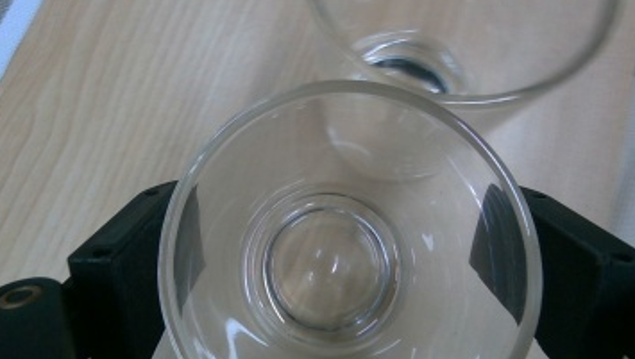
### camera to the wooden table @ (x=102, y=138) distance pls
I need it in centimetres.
17.4 cm

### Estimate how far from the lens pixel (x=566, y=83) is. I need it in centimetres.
17.8 cm

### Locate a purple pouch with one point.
No purple pouch visible

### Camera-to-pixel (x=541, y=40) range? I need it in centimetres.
18.2 cm

